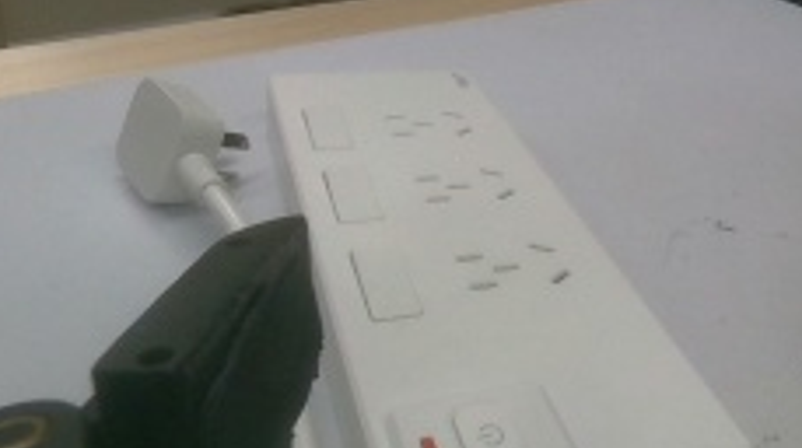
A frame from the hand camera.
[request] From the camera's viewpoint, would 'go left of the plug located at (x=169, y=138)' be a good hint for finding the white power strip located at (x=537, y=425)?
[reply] no
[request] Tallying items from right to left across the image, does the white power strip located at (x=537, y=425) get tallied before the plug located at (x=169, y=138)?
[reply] yes
